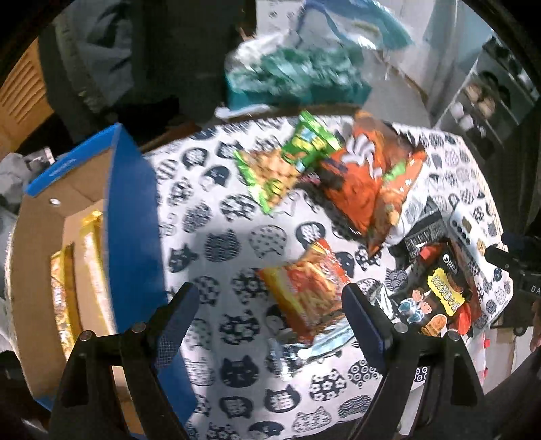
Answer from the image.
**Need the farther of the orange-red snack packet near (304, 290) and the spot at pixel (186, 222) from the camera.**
The spot at pixel (186, 222)

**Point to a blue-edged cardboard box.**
(132, 216)

